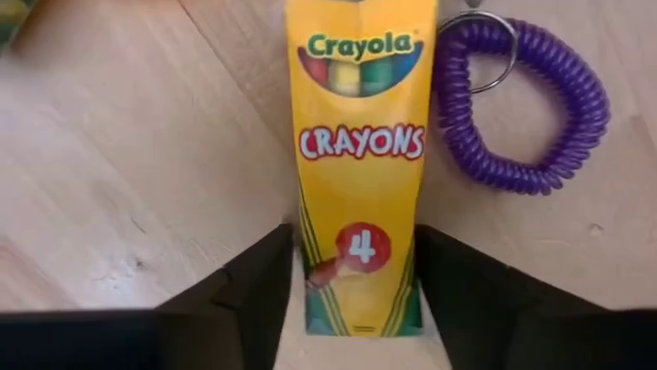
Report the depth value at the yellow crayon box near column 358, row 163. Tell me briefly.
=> Somewhere near 84 millimetres.
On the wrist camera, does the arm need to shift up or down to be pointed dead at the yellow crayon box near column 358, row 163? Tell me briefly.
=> Should be up.
